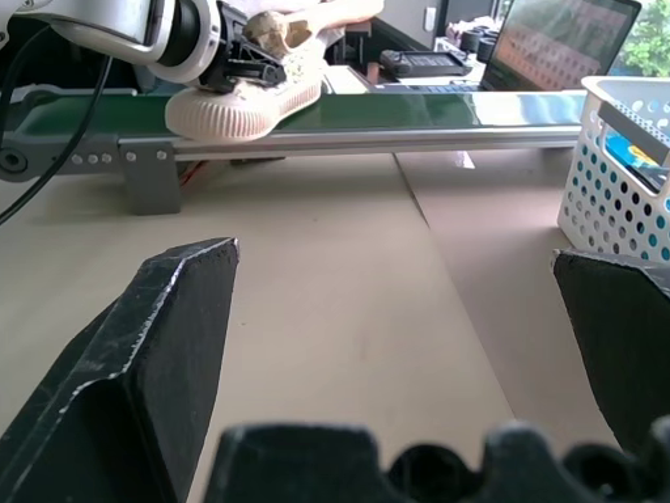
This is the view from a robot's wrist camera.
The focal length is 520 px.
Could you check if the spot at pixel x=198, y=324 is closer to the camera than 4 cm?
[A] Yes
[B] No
[B]
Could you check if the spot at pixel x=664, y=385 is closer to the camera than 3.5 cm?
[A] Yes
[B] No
[B]
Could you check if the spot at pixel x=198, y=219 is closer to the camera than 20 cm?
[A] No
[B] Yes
[A]
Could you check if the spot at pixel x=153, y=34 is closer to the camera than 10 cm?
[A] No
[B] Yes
[A]
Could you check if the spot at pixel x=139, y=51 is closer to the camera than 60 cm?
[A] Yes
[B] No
[A]
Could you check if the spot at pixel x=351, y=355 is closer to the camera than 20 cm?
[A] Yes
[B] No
[B]
